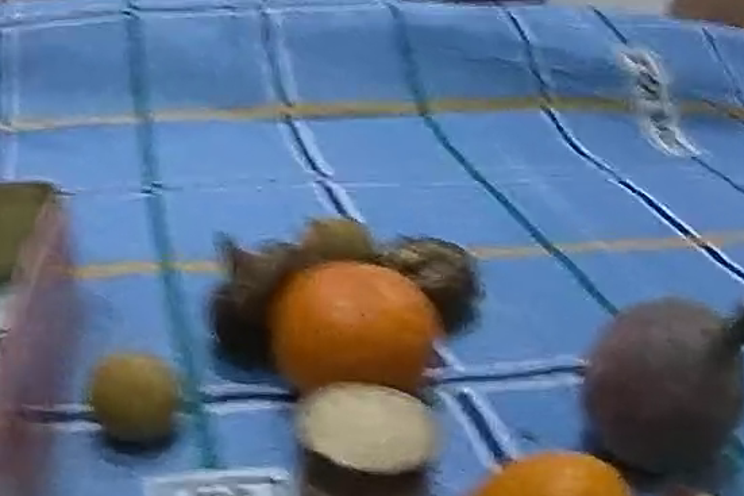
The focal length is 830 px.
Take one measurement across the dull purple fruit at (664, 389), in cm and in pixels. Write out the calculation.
Real span ≈ 4.8 cm
Edges: (651, 473), (680, 299)
Span in pixels = √((680 − 651)² + (473 − 299)²) = 176 px
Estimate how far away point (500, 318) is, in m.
0.291
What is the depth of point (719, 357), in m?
0.202
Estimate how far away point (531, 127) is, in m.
0.458
